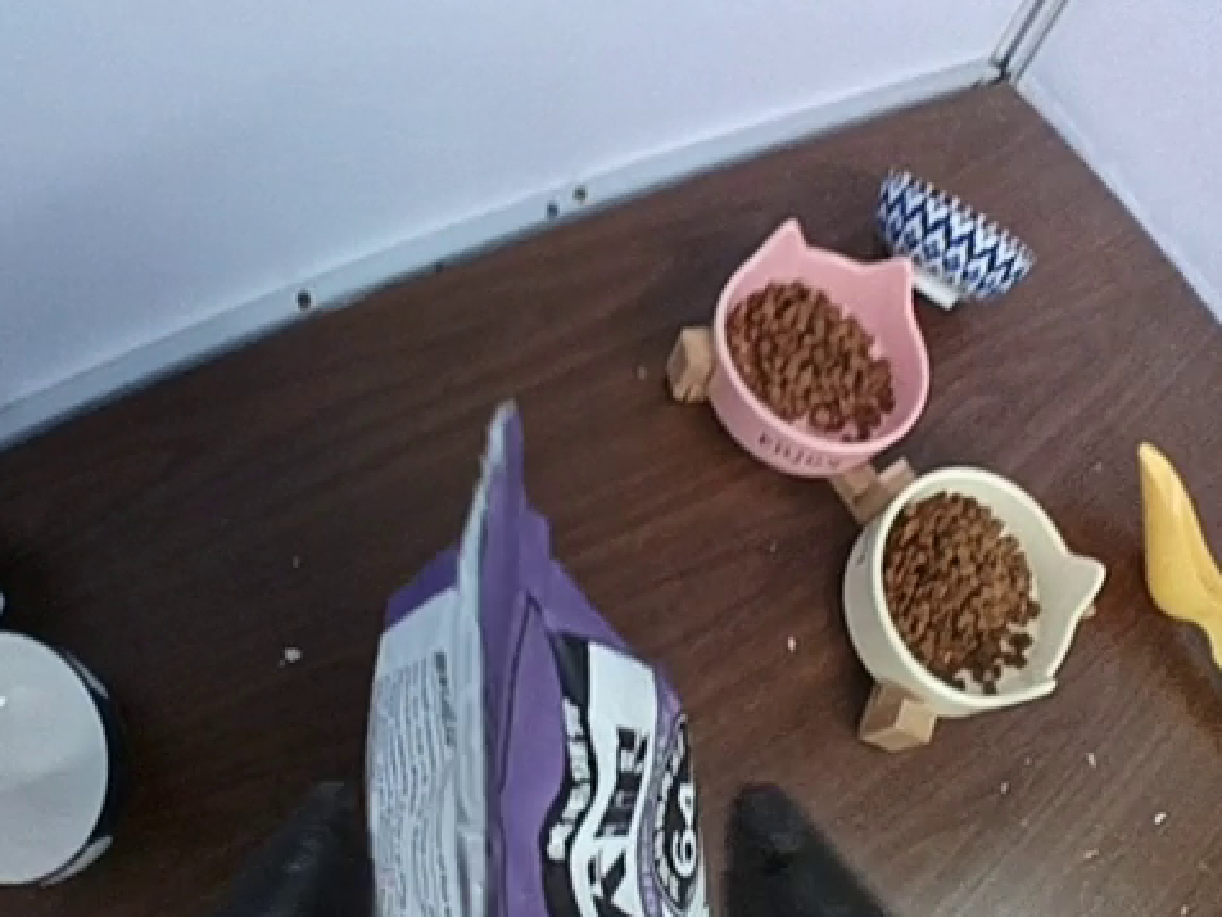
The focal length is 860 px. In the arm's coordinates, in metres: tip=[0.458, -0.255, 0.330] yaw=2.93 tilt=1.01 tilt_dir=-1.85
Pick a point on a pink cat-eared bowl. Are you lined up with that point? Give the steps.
Pink cat-eared bowl: at (869, 288)
Going straight down, the gripper lands at: (482, 868)
Offset right in the image: about 0.211 m
Offset up in the image: about 0.300 m
Image right, in the arm's axes = (cos(yaw), sin(yaw)) = (cos(2.93), sin(2.93)) = (-0.978, 0.210)
Image up, in the arm's axes = (-sin(yaw), cos(yaw)) = (-0.210, -0.978)
Move = offset right * image right + offset up * image up = 0.211 * (-0.978, 0.210) + 0.300 * (-0.210, -0.978) = (-0.269, -0.249) m
New position = tip + move = (0.458, -0.255) + (-0.269, -0.249) = (0.189, -0.504) m
Length of the move = sqrt((-0.269)^2 + (-0.249)^2) = 0.367 m
Lined up (within 0.02 m)? 0.367 >= 0.02, so no
